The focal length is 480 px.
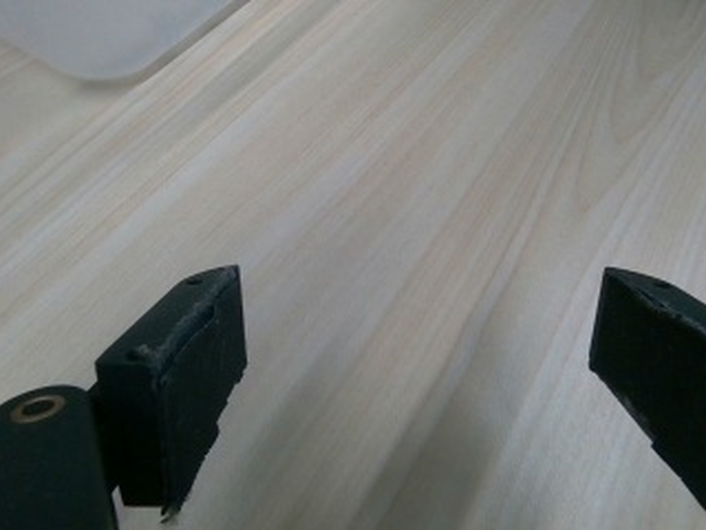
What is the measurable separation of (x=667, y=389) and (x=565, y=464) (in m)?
0.067

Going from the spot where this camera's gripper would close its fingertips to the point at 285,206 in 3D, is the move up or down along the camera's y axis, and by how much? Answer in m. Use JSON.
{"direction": "up", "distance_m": 0.027}

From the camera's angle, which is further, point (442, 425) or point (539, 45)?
point (539, 45)

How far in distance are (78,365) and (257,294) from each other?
0.049 metres

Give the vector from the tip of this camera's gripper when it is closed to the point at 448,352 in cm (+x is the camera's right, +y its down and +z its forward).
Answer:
(1.2, 1.7, 2.4)

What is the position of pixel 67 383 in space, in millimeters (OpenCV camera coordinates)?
(-74, 31, 127)

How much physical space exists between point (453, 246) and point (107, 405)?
11.1 centimetres

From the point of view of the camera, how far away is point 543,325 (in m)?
0.142

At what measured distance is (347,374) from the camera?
0.132 meters

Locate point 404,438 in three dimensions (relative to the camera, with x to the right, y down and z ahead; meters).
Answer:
(0.014, 0.045, 0.125)

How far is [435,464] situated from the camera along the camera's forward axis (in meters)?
0.122

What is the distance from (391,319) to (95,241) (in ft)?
0.300

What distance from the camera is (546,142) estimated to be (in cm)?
17.7

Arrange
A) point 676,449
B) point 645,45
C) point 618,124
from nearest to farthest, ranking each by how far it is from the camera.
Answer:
1. point 676,449
2. point 618,124
3. point 645,45

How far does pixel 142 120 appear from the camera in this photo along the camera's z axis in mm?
170

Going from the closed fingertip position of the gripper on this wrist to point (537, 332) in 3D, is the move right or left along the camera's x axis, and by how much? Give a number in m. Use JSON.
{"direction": "right", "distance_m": 0.040}

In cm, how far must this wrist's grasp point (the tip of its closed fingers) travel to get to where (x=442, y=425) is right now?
3.9

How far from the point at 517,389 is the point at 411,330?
3.4 centimetres

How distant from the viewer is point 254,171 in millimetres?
163

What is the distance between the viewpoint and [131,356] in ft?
0.220

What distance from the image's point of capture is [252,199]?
0.516 feet

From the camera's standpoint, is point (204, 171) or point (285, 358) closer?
point (285, 358)

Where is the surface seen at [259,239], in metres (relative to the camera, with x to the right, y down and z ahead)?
(-0.029, -0.008, 0.150)

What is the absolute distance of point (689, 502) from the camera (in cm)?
12.0

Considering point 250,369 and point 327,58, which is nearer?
point 250,369

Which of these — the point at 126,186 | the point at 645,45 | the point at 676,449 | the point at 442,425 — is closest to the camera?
the point at 676,449

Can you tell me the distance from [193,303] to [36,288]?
8.6cm
